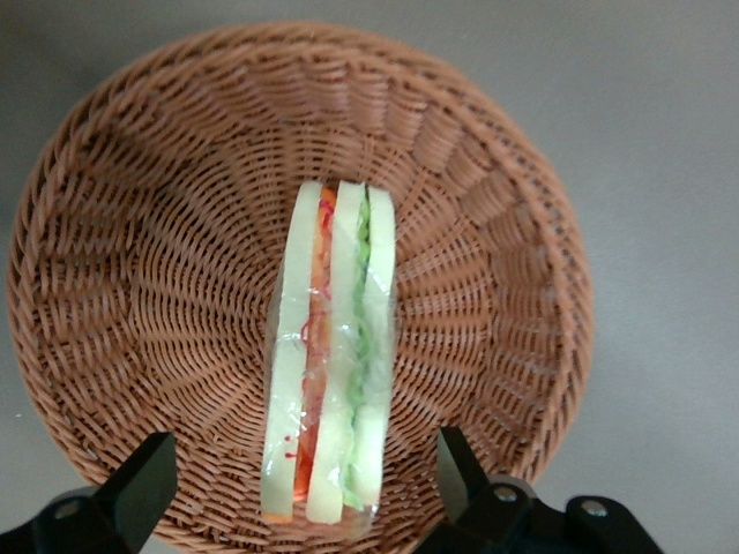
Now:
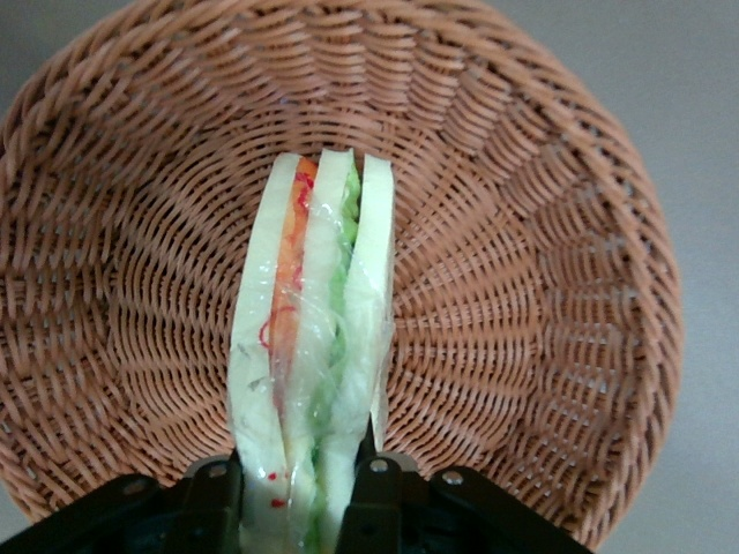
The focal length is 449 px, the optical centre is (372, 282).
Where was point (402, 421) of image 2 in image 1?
hidden
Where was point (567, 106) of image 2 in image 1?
[506, 145]
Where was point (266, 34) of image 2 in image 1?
[267, 73]
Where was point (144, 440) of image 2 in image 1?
[158, 398]
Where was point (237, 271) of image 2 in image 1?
[239, 261]
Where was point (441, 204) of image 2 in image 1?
[410, 213]
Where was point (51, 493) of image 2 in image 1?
[84, 436]
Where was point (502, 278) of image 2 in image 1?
[459, 276]
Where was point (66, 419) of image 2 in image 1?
[95, 378]
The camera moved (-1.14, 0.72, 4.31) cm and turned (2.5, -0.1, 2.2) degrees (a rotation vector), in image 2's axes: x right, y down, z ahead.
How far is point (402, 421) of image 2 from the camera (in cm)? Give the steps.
Match in image 1: hidden, so can't triangulate
Depth: about 23.0 cm
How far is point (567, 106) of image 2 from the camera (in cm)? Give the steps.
Match in image 1: (506, 145)
Lens distortion: small
Without the rotation = (506, 145) rotated by (-2.5, 0.1, -2.2) degrees = (500, 161)
Parallax in x = 500 - 567 = -67 px
Pixels from centre = 500 - 372 = 128 px
Depth = (focal length * move right - pixels from centre * move ahead) / parallax = (449 * (-1.14) - 128 * 4.31) / (-67) = (-511.86 - 551.68) / (-67) = -1063.54 / (-67) = 15.9 cm
